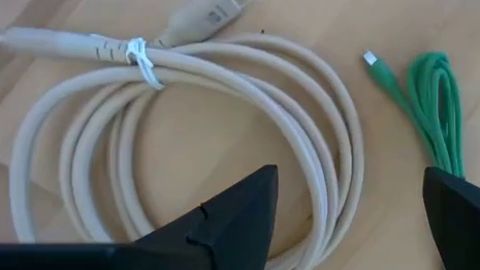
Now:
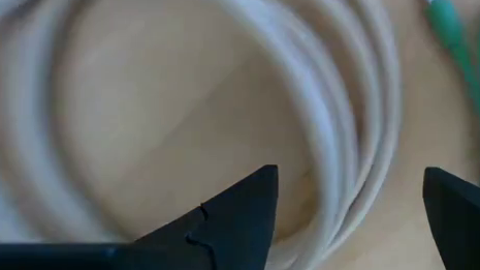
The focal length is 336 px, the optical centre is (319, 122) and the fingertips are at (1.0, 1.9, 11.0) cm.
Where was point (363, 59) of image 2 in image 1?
[330, 105]
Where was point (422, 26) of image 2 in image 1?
[368, 81]
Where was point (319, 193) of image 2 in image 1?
[312, 211]
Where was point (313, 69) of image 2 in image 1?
[294, 118]
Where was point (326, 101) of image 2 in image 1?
[305, 136]
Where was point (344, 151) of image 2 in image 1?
[325, 171]
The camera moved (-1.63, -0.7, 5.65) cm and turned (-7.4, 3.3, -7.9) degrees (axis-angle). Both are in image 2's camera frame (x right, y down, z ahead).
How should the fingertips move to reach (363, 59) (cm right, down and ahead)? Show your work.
Same point in image 1: (330, 105)
Lens distortion: small
Corrected for the turn = (330, 105) rotated by (7.4, -3.3, 7.9) degrees = (316, 61)
Shift in x = 316 - 363 = -47 px
Pixels from centre = 316 - 319 = -3 px
Depth = (focal length * move right - pixels from centre * move ahead) / shift = (336 * (-1.63) - (-3) * 5.65) / (-47) = (-547.68 - (-16.95)) / (-47) = -530.73 / (-47) = 11.3 cm
Right of the camera = (x - centre x) * depth / focal length = (363 - 319) * 11.3 / 336 = 1.5 cm
Down from the camera = (y - centre y) * depth / focal length = (59 - 122) * 11.3 / 336 = -2.1 cm
From the fingertips = (right, down, depth) - fingertips = (1.5, -2.1, 11.3) - (1.0, 1.9, 11.0) = (0.5, -4.0, 0.3) cm
Between the fingers? no
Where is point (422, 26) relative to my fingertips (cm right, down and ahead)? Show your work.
Same point in image 1: (368, 81)
Lens distortion: small
Corrected for the turn = (368, 81) rotated by (7.4, -3.3, 7.9) degrees = (358, 43)
Shift in x = 358 - 422 = -64 px
Pixels from centre = 358 - 319 = 39 px
Depth = (focal length * move right - pixels from centre * move ahead) / shift = (336 * (-1.63) - 39 * 5.65) / (-64) = (-547.68 - 220.35) / (-64) = -768.03 / (-64) = 12.0 cm
Right of the camera = (x - centre x) * depth / focal length = (422 - 319) * 12.0 / 336 = 3.7 cm
Down from the camera = (y - centre y) * depth / focal length = (26 - 122) * 12.0 / 336 = -3.4 cm
From the fingertips = (right, down, depth) - fingertips = (3.7, -3.4, 12.0) - (1.0, 1.9, 11.0) = (2.7, -5.3, 1.0) cm
Between the fingers? no
